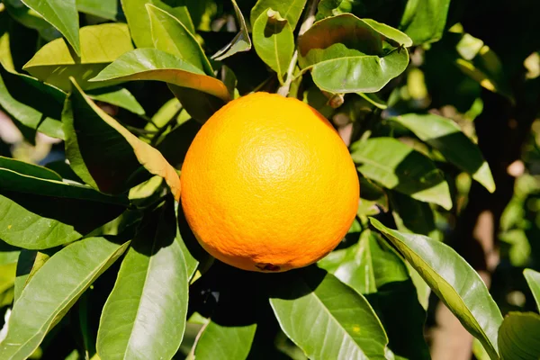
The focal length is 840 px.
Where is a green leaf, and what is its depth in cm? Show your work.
Location: (161, 72)
Opposite edges: (109, 65), (226, 86)
Size in the image = sqrt((226 - 109)**2 + (86 - 65)**2) = 119 px
Real size ~ 5.5 cm
Depth = focal length * real size / size in the image = 840 * 5.5 / 119 = 38.8 cm
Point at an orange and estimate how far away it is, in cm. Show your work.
Location: (268, 184)
Opposite edges: (214, 114), (324, 255)
Size in the image = sqrt((324 - 214)**2 + (255 - 114)**2) = 179 px
Real size ~ 8.1 cm
Depth = focal length * real size / size in the image = 840 * 8.1 / 179 = 38.0 cm
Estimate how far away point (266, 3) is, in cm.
41.1
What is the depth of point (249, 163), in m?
0.378
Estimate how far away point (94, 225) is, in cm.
42.0
